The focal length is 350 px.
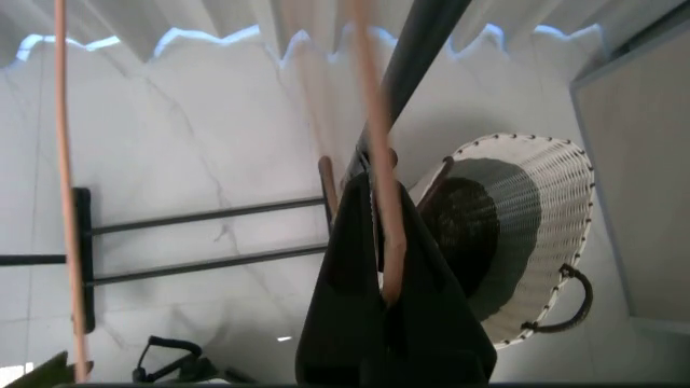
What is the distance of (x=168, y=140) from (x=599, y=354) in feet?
4.935

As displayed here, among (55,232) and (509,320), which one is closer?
(509,320)

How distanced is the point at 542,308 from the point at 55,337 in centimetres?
122.3

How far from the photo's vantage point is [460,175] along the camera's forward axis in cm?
93.6

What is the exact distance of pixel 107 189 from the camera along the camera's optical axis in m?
1.030

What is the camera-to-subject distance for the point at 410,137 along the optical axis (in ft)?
3.741

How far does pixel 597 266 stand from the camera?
113.3cm

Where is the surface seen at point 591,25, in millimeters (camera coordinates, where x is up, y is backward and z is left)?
(614, -1245, -901)

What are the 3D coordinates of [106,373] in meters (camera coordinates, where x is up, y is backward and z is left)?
(-0.496, -0.956, 0.655)

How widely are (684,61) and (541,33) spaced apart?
44.8 centimetres

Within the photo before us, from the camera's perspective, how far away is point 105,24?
101.3 cm

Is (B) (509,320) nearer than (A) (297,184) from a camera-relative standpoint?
Yes

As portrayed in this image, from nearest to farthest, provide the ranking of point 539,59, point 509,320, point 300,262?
point 509,320
point 300,262
point 539,59

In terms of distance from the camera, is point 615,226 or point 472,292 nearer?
point 472,292

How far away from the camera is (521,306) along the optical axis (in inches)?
27.16

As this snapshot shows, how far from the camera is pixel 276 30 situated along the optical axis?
3.270ft

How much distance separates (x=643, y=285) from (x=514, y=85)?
75.1 centimetres

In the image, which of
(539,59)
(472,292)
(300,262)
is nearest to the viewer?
(472,292)

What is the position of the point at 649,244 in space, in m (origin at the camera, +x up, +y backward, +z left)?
(-0.148, -1.029, -0.920)

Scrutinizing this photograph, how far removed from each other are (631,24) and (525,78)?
0.366 meters

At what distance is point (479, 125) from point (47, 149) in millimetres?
1352

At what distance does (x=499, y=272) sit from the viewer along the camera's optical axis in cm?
87.0

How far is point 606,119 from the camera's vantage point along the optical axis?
3.643 feet
